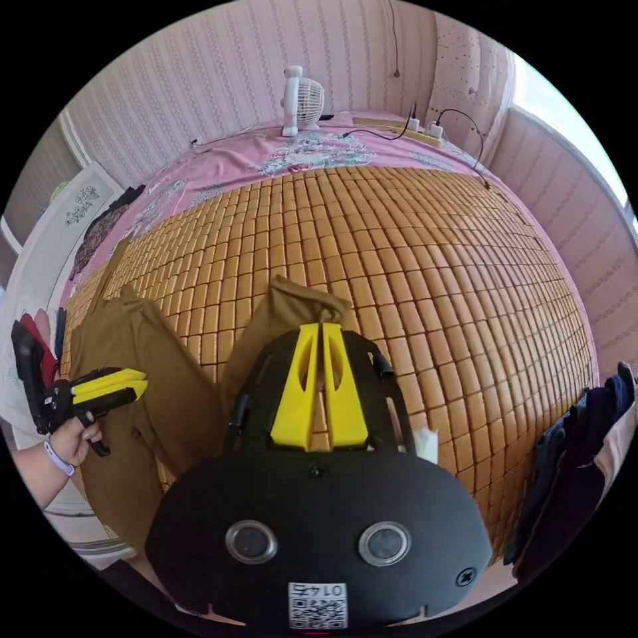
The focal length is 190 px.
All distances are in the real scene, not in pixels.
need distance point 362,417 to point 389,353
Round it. Around 15 cm.
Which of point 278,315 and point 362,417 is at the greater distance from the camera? It's point 278,315.
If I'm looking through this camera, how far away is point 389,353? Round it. Approximately 20 cm.
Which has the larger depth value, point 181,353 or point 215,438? The farther one is point 181,353.
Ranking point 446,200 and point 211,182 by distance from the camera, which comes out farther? Probably point 211,182.
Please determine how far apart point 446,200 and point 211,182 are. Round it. The distance is about 65 cm.
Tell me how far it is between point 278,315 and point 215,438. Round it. Close to 17 cm.
